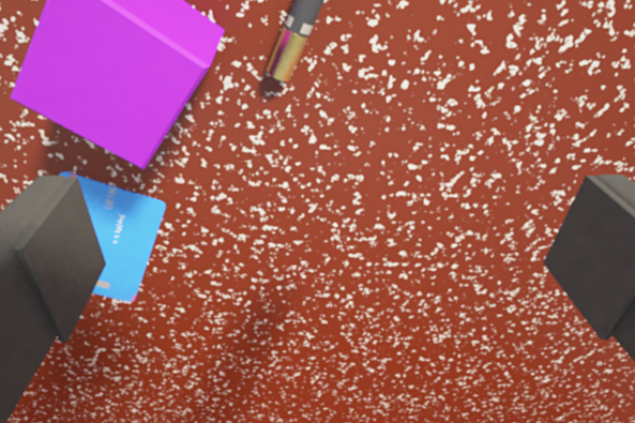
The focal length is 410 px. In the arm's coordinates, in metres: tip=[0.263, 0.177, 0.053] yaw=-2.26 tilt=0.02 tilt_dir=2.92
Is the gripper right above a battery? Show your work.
Battery: pixel (300, 20)
Where the gripper would land: (301, 60)
Gap right in the picture ≈ -0.002 m
Gap up in the picture ≈ 0.018 m
Picture right, in the arm's axes = (cos(yaw), sin(yaw)) = (cos(-2.26), sin(-2.26)) = (-0.636, -0.772)
Picture up, in the arm's axes = (-sin(yaw), cos(yaw)) = (0.772, -0.636)
Move = gap right × picture right + gap up × picture up = -0.002 × (-0.636, -0.772) + 0.018 × (0.772, -0.636) = (0.015, -0.010) m
Target = tip + move = (0.263, 0.177) + (0.015, -0.010) = (0.278, 0.167) m
Distance to move = √(0.015² + (-0.010)²) = 0.018 m
Lined up (within 0.02 m)? 0.018 < 0.02, so yes
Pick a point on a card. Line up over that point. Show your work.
Card: pixel (121, 235)
Where the gripper would land: (301, 60)
Gap right in the picture ≈ -0.099 m
Gap up in the picture ≈ -0.097 m
Picture right, in the arm's axes = (cos(yaw), sin(yaw)) = (cos(-2.26), sin(-2.26)) = (-0.636, -0.772)
Picture up, in the arm's axes = (-sin(yaw), cos(yaw)) = (0.772, -0.636)
Move = gap right × picture right + gap up × picture up = -0.099 × (-0.636, -0.772) + (-0.097) × (0.772, -0.636) = (-0.012, 0.138) m
Target = tip + move = (0.263, 0.177) + (-0.012, 0.138) = (0.251, 0.315) m
Distance to move = √((-0.012)² + 0.138²) = 0.139 m
Lined up already (within 0.02 m)? 0.139 ≥ 0.02, so no
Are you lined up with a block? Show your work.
Block: pixel (115, 56)
Where the gripper would land: (301, 60)
Gap right in the picture ≈ -0.060 m
Gap up in the picture ≈ 0.016 m
Picture right, in the arm's axes = (cos(yaw), sin(yaw)) = (cos(-2.26), sin(-2.26)) = (-0.636, -0.772)
Picture up, in the arm's axes = (-sin(yaw), cos(yaw)) = (0.772, -0.636)
Move = gap right × picture right + gap up × picture up = -0.060 × (-0.636, -0.772) + 0.016 × (0.772, -0.636) = (0.051, 0.036) m
Target = tip + move = (0.263, 0.177) + (0.051, 0.036) = (0.314, 0.213) m
Distance to move = √(0.051² + 0.036²) = 0.062 m
Lined up (within 0.02 m)? 0.062 ≥ 0.02, so no
